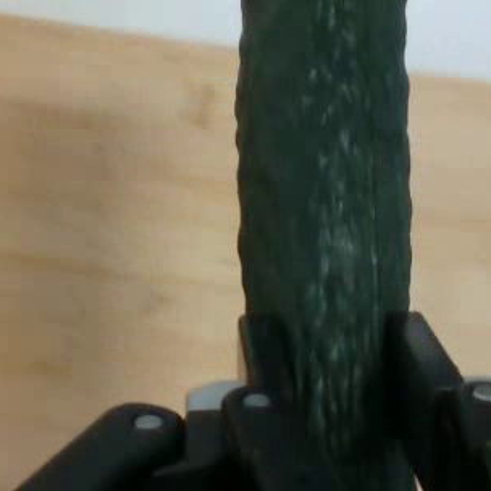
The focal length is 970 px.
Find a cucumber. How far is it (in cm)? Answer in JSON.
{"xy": [322, 84], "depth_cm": 19.7}
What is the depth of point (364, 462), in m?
0.183
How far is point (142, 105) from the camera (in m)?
0.432
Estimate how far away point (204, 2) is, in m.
0.478
